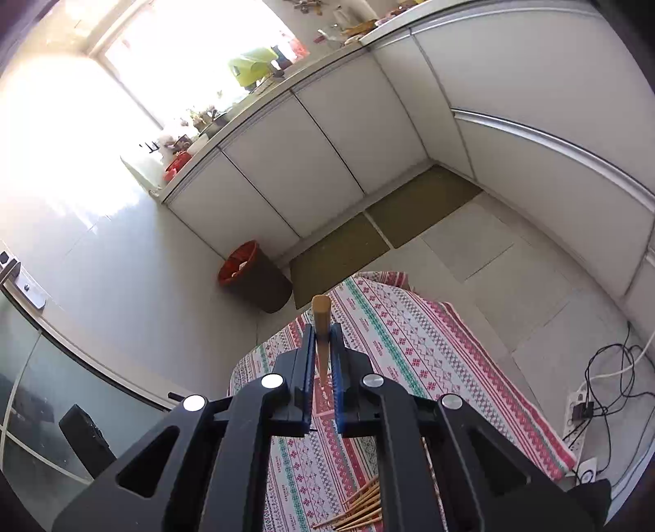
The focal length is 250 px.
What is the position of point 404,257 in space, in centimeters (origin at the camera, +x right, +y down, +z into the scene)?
(32.1, -5.1, 96.2)

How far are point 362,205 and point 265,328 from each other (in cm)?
80.2

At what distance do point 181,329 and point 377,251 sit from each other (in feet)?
2.78

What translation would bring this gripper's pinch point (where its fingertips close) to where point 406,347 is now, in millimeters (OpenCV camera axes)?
(160, 112, 325)

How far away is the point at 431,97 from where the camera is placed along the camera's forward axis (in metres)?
0.71

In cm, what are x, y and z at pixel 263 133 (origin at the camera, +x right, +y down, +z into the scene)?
(-25.9, -59.7, 96.1)

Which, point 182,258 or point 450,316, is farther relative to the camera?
point 182,258

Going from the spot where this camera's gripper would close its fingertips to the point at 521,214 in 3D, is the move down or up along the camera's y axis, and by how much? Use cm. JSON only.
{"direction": "up", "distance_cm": 24.1}

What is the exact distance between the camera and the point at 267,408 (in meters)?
0.06

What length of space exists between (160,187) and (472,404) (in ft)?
4.68

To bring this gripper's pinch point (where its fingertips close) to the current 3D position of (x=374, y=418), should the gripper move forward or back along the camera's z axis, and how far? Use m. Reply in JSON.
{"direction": "back", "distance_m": 0.068}

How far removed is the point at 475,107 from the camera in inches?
20.83

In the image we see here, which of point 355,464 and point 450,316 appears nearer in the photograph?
point 355,464

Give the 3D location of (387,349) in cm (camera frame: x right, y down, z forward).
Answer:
(12.7, 15.8, 47.8)

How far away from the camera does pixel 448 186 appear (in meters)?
1.05

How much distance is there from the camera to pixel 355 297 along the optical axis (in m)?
0.61

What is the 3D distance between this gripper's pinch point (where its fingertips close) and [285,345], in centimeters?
54.4

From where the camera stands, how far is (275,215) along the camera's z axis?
4.003 feet

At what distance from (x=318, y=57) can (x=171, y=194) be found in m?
1.18

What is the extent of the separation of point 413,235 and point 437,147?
1.471 feet

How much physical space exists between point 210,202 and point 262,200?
26.2 cm

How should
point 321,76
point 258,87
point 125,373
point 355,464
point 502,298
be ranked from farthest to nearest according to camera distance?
point 258,87 > point 321,76 > point 502,298 > point 125,373 > point 355,464

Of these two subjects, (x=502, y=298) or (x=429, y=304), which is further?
(x=502, y=298)

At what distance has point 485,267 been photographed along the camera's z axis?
71.4cm

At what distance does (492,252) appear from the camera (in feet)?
2.38

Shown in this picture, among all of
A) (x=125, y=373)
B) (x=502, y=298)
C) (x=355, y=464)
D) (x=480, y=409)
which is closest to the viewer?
(x=480, y=409)

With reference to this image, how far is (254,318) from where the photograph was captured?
1.26m
